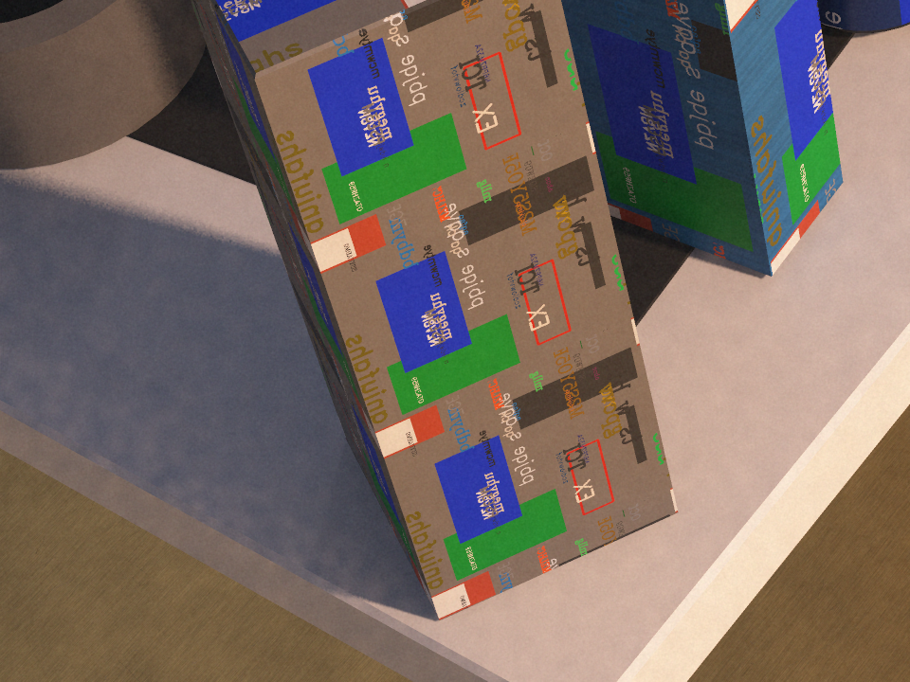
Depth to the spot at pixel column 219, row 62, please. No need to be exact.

71 cm

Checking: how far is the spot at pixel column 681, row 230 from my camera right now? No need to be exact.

86 cm

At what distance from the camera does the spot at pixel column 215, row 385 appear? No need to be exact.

86 cm

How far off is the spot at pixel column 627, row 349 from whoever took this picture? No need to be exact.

75 cm

